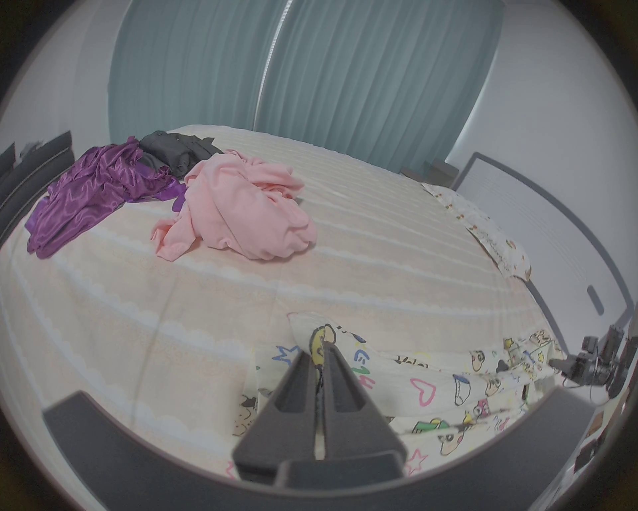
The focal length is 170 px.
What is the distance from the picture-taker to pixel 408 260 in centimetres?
29.8

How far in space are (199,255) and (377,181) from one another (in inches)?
28.20

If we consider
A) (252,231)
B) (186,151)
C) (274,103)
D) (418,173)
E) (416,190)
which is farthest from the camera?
(418,173)

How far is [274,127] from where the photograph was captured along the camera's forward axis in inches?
42.76

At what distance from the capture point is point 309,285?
196 mm

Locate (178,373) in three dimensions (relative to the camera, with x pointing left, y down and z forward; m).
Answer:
(0.112, 0.094, 0.097)

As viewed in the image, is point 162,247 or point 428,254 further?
point 428,254

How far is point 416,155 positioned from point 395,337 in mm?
1702

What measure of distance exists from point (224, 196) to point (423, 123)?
1689mm

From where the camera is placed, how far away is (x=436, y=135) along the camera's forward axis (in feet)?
3.729

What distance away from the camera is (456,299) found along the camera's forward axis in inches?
9.83

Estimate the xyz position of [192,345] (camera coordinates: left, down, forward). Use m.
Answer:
(0.107, 0.077, 0.117)

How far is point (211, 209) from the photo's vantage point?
0.176m

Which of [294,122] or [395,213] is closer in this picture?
[395,213]

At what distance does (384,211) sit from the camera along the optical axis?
44.0 cm

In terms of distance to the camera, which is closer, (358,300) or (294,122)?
(358,300)

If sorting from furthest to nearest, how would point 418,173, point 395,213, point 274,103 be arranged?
point 418,173 → point 274,103 → point 395,213

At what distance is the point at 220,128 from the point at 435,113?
1626 millimetres

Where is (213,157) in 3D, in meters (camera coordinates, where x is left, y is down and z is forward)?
(0.143, -0.134, 0.194)

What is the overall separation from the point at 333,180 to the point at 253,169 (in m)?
0.341

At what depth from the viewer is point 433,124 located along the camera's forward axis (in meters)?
1.069

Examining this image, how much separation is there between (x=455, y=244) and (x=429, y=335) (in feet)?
1.368

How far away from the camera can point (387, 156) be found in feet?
4.226
